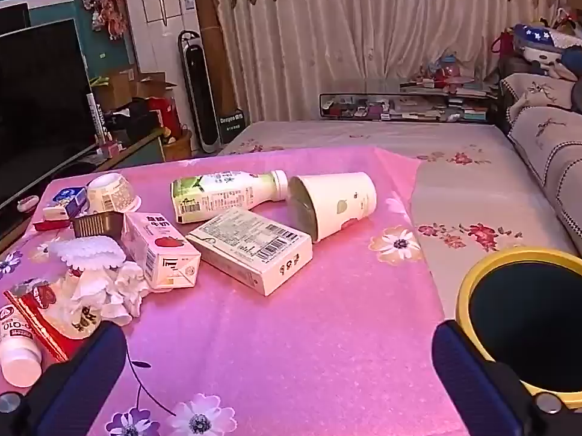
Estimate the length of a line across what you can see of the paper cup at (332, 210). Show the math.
Physical size ≈ 6.2 cm
Edges: (330, 174), (334, 232)
Size in pixels = sqrt((334 - 330)^2 + (232 - 174)^2) = 58 px
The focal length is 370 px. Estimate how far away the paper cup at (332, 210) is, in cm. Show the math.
Distance from the camera = focal length * physical size / size in pixels = 370 * 6.2 / 58 = 39.6 cm
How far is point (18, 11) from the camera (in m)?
1.458
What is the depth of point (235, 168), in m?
0.570
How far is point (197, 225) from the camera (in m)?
0.471
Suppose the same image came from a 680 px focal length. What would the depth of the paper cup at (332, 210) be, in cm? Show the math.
Distance from the camera = focal length * physical size / size in pixels = 680 * 6.2 / 58 = 72.7 cm
